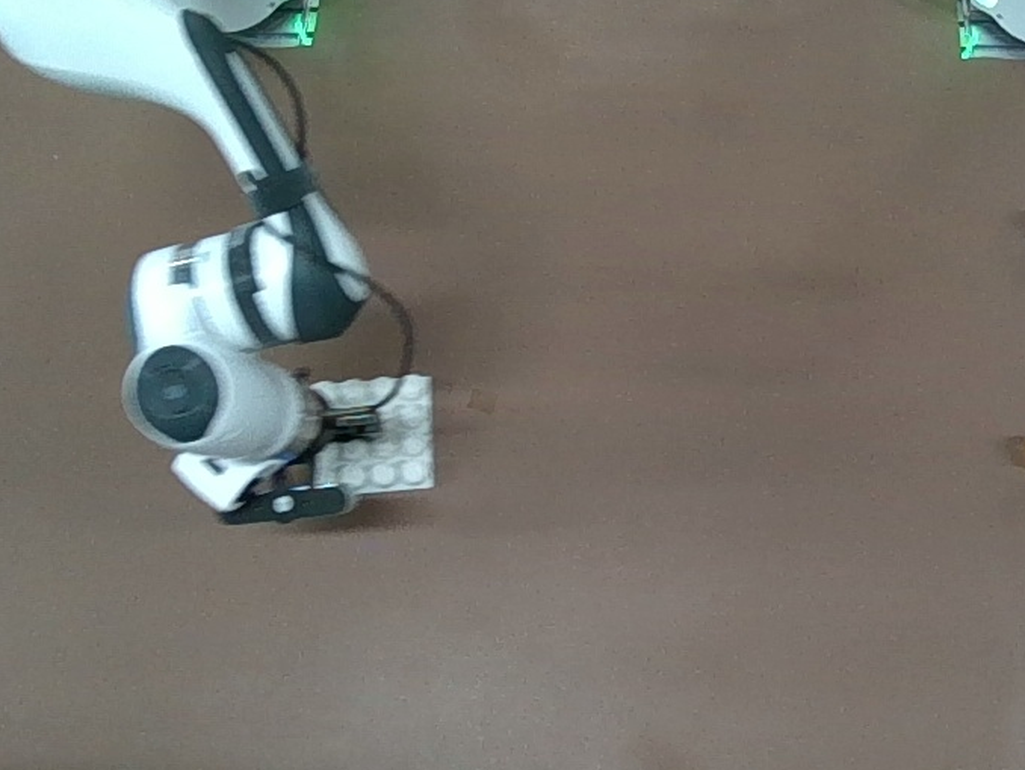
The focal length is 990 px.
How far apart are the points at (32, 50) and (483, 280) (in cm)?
56.1
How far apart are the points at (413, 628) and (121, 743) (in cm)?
30.8
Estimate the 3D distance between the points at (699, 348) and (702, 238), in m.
0.141
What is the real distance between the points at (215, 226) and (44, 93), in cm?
30.5
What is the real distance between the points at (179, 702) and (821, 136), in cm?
96.6
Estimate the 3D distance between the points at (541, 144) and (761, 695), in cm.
69.2
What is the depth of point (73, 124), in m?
1.231
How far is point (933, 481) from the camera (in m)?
1.081
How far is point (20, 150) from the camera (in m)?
1.216
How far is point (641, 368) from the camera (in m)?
1.123
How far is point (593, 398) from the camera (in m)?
1.111
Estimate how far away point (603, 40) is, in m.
1.257
